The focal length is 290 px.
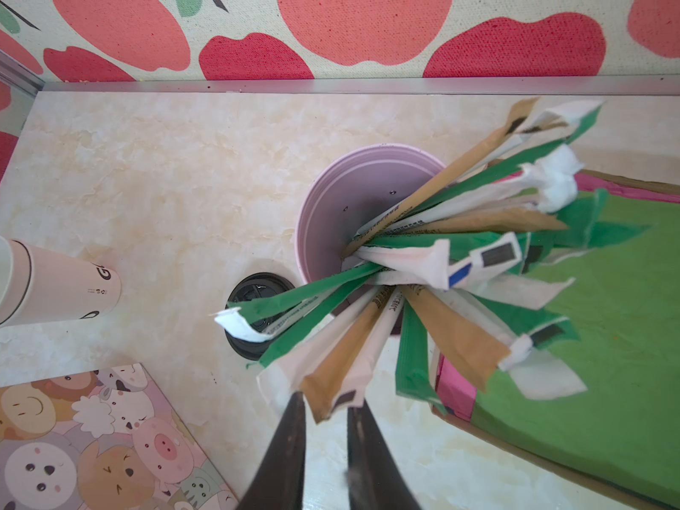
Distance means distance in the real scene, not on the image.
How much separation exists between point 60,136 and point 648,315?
78.1 centimetres

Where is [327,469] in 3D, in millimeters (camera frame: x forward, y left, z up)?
(289, 13, -198)

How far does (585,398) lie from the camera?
22.2 centimetres

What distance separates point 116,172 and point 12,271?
0.21 meters

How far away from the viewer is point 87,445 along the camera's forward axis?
9.01 inches

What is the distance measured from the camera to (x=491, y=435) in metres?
0.23

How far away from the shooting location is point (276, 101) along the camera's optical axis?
0.39 meters

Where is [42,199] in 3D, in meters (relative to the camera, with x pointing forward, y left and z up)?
(0.434, 0.487, 0.085)

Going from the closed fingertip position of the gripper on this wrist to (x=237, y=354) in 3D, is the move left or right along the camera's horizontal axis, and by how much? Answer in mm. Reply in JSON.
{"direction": "left", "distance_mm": 114}

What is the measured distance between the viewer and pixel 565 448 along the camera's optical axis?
22.3 cm

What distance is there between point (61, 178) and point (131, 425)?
0.40m

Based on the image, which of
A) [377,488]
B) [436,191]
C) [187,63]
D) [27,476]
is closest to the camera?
[377,488]

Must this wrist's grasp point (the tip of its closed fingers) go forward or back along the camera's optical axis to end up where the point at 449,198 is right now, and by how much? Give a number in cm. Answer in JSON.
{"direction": "forward", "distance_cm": 2.9}

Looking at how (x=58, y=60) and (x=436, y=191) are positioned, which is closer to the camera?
(x=436, y=191)

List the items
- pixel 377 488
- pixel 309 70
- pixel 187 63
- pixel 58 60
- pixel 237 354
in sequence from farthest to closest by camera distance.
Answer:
pixel 58 60 > pixel 187 63 > pixel 309 70 > pixel 237 354 > pixel 377 488

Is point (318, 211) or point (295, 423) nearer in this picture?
point (295, 423)

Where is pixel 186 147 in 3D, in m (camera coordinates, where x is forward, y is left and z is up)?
(0.400, 0.225, 0.147)

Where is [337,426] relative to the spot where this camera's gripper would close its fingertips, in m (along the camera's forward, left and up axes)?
(0.198, -0.002, -0.114)

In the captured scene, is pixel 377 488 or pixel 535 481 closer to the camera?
pixel 377 488

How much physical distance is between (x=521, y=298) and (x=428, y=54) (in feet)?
1.06

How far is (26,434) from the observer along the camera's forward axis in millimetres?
204

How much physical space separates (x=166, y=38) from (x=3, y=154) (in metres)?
0.43

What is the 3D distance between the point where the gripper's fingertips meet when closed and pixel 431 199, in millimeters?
96

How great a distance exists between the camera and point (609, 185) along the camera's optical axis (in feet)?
0.80

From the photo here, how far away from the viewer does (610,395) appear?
219 mm

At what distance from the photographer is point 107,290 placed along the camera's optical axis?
0.35 m

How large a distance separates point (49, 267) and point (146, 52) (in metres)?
0.31
